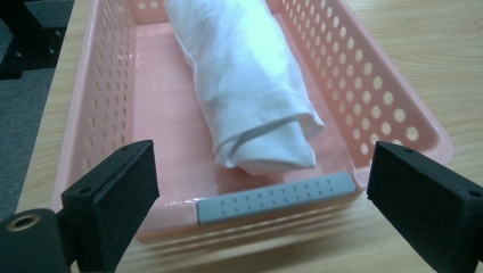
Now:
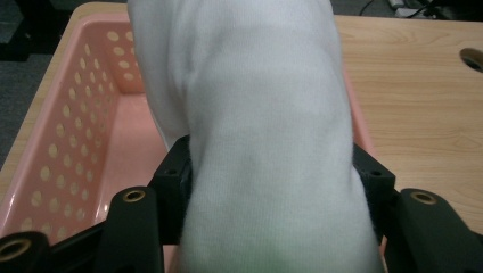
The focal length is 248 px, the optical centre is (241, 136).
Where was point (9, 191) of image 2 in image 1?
[86, 34]
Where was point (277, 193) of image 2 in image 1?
out of view
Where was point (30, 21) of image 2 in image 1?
[19, 39]
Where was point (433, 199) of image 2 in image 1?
on the gripper
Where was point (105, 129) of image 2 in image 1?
[130, 41]
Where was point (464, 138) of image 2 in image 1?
[418, 24]
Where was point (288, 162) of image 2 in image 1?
out of view
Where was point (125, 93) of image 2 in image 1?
[139, 24]
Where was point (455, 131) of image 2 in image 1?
[410, 21]
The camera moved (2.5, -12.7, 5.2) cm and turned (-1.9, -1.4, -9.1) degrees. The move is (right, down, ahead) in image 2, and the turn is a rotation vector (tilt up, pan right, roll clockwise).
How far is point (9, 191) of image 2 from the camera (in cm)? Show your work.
Same point in image 1: (86, 34)
Lens distortion: small
With the camera's turn undone = (86, 34) rotated by (1.9, 1.4, 9.1) degrees = (111, 3)
Shift in y = 3 - 191 = -188 px
Pixels from centre = 3 - 136 = -133 px
Depth = (focal length * move down - pixels from centre * move ahead) / shift = (248 * (-12.7) - (-133) * 5.2) / (-188) = (-3149.6 - (-691.6)) / (-188) = -2458 / (-188) = 13.1 cm
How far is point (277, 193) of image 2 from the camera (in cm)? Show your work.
Same point in image 1: out of view, so can't triangulate
Depth by eye ~ 5.2 cm
